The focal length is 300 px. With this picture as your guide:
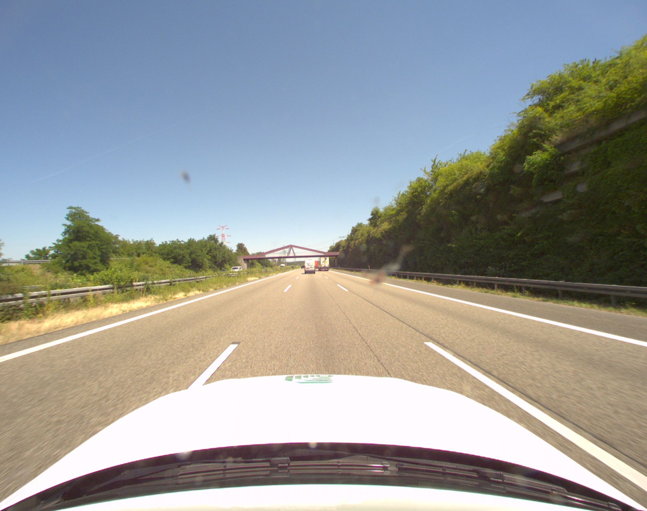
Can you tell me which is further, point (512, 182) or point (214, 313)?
point (512, 182)

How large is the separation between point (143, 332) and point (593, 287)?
13941 mm

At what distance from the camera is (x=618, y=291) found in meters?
9.73

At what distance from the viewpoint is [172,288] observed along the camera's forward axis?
50.2ft

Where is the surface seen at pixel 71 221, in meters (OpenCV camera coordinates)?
(-38.97, -5.10, 43.23)

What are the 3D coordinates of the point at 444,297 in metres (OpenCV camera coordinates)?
(5.29, 1.85, 13.37)

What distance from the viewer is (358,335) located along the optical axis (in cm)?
638

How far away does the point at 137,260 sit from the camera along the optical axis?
55.0m

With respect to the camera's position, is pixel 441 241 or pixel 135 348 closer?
pixel 135 348

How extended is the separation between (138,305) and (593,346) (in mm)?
13310

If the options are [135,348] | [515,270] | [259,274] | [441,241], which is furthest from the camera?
[259,274]

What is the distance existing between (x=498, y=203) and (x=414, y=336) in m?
19.0

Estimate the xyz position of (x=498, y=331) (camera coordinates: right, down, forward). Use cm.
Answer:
(380, 167, 671)

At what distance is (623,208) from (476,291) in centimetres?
652

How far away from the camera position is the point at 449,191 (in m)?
29.0

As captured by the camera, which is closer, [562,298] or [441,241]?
[562,298]

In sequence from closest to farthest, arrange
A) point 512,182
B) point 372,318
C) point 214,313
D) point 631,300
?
1. point 372,318
2. point 214,313
3. point 631,300
4. point 512,182

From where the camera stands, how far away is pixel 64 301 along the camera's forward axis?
30.3ft

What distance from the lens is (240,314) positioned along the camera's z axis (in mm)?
9050

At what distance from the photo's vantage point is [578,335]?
6.39m

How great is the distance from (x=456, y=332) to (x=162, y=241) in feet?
257

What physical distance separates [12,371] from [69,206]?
2169 inches

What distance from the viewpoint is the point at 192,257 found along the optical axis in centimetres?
7697
